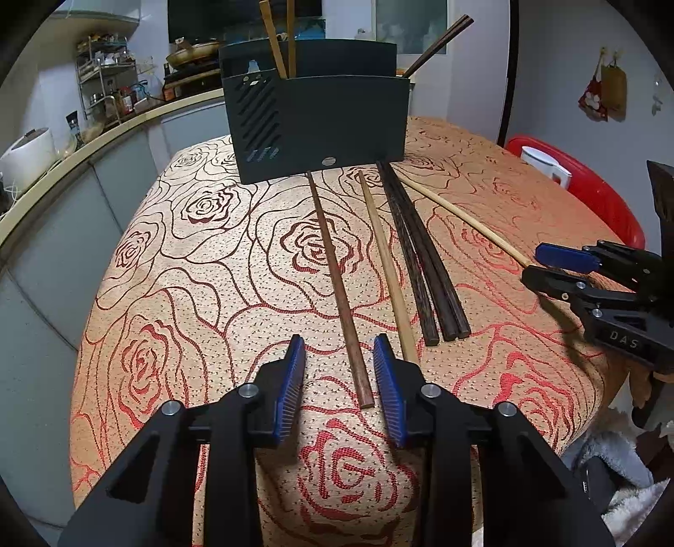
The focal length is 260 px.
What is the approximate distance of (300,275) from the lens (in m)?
0.167

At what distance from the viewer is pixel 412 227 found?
19.8 centimetres

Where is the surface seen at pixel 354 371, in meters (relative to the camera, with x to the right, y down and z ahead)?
(0.009, 0.044, 0.119)

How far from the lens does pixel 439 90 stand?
2.486ft

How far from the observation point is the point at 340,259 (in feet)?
0.581

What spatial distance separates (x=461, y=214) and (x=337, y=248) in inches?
4.79

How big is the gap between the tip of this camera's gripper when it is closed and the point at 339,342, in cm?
0.3

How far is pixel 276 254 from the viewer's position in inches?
7.15

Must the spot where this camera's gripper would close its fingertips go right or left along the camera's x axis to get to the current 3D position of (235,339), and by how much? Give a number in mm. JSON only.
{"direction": "left", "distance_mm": 56}

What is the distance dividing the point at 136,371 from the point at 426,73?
124.3cm

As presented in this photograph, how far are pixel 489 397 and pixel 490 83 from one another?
45.64 inches

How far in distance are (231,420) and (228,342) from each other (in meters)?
0.074

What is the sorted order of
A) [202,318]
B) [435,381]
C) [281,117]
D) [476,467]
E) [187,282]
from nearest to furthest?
[476,467], [435,381], [202,318], [187,282], [281,117]

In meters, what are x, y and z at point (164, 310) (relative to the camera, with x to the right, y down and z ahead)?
(-0.117, 0.021, 0.147)

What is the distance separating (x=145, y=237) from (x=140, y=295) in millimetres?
89

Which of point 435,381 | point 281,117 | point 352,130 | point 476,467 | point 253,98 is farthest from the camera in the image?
point 352,130

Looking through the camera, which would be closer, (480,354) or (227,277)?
(480,354)

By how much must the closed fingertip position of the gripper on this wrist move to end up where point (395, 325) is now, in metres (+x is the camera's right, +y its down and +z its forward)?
(0.033, -0.010, 0.009)

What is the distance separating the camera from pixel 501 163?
34.4cm

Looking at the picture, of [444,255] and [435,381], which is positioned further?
[444,255]

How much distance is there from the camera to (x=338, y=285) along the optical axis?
6.25 inches

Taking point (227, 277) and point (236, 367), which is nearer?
point (236, 367)

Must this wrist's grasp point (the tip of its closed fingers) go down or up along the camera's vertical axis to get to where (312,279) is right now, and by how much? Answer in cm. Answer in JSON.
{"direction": "up", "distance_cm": 3.5}

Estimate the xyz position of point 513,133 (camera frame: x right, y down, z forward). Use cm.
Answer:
(153.5, -126.8, 159.1)

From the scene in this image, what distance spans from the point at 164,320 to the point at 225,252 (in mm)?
71

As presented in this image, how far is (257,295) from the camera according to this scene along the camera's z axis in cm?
15.5

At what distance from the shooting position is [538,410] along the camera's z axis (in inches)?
3.65
